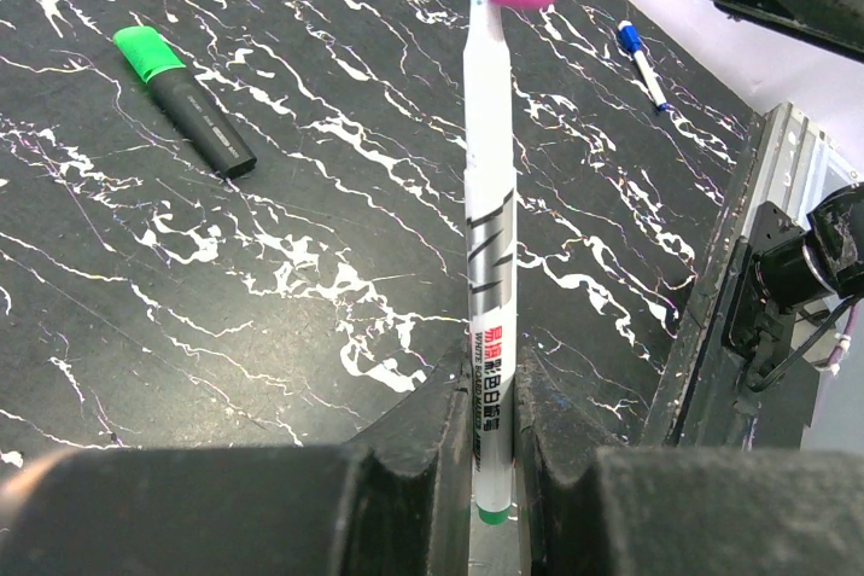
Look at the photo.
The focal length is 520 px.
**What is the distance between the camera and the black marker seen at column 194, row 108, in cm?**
32 cm

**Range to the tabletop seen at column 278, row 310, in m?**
0.31 m

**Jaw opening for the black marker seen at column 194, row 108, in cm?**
3 cm

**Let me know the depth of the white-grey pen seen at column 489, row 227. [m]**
0.10 m

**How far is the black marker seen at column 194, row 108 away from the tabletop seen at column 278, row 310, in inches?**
5 in

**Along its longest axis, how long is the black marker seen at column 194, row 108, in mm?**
113 mm

